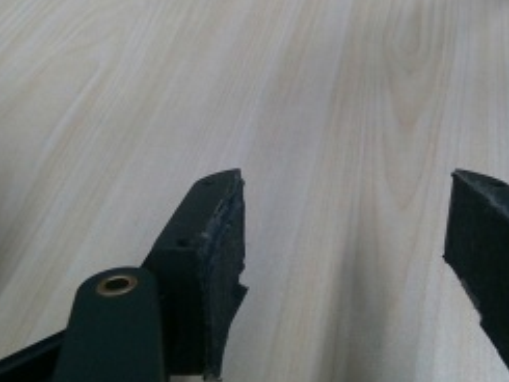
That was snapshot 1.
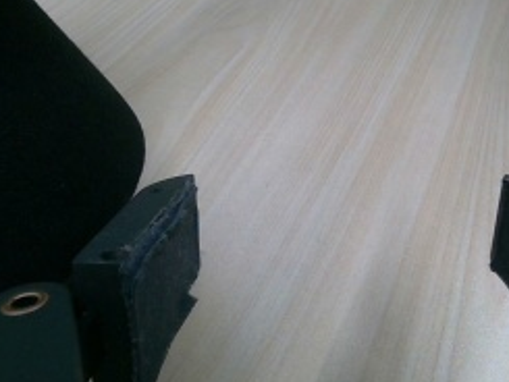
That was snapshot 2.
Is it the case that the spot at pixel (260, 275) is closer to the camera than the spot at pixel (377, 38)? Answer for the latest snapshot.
yes
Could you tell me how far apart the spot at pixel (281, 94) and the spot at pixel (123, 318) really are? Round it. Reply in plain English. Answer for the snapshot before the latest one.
~0.17m
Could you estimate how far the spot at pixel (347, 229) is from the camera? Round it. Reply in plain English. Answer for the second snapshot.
Its depth is about 0.18m.
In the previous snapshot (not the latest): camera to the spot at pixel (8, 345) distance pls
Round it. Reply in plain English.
Close to 0.17m.
